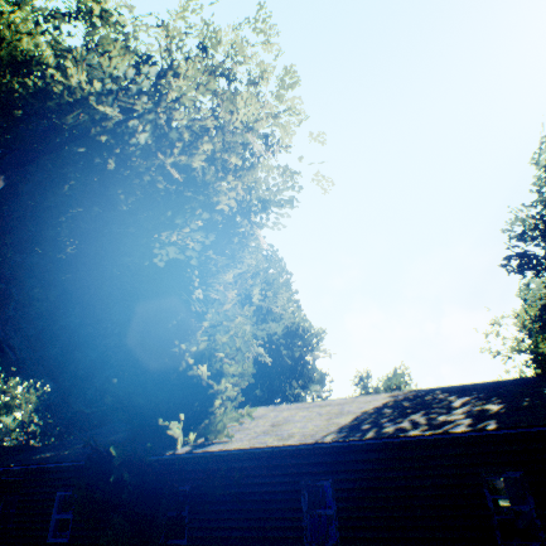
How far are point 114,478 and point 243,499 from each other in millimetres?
4025

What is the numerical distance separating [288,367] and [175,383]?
13889 mm

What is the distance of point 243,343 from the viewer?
17033 millimetres

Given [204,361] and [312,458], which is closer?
[312,458]

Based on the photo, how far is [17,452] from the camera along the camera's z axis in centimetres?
2864

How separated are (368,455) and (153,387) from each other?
804 centimetres

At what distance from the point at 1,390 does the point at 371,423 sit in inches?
1994

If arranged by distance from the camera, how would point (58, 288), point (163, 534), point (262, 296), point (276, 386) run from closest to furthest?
point (163, 534)
point (58, 288)
point (262, 296)
point (276, 386)

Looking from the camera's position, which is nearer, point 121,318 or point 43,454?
point 121,318

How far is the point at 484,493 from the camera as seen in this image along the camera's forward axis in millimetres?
10685

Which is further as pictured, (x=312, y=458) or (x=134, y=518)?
(x=134, y=518)

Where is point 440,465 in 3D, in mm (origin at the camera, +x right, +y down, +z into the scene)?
(4549, 5221, 11308)

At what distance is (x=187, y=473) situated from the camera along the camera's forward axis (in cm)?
1416

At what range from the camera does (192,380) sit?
1552cm

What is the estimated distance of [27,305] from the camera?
16.0 meters

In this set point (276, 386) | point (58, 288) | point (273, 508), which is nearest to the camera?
point (273, 508)

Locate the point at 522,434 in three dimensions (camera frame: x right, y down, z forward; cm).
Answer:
(652, 420, 1085)

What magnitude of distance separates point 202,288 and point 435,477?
383 inches

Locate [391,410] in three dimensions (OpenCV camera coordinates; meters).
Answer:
(3.98, 4.61, 13.92)

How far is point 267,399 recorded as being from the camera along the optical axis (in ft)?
113

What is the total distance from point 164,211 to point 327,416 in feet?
29.9

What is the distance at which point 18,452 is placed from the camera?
94.0 feet

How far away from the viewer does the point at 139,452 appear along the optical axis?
13308 mm
